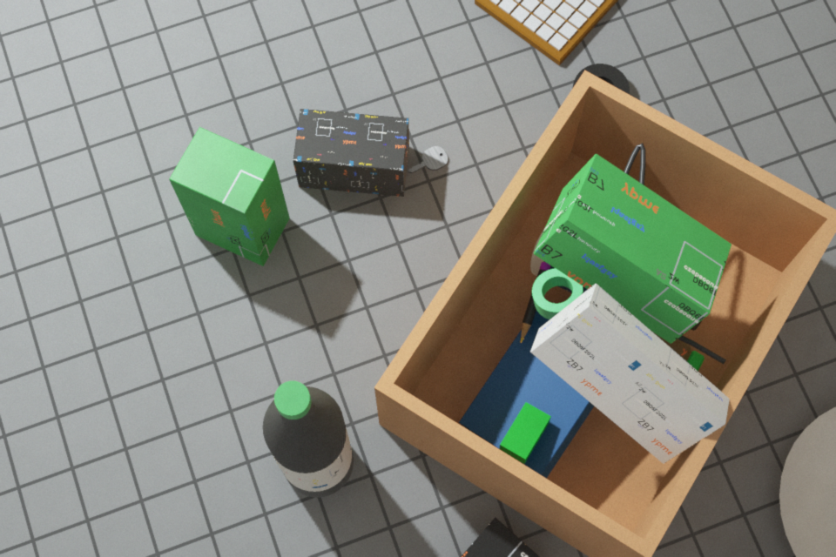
For the box located at [635, 249], the width is 0.11 m.
Along the camera's viewing axis, the box located at [635, 249] is 1.20 m out.
In the real scene, the box located at [635, 249] and the block located at [524, 432] are separated by 0.22 m, point to point.
From the lens, the block located at [524, 432] is about 1.28 m away.
The longest measurement of the box located at [635, 249] is around 0.18 m.
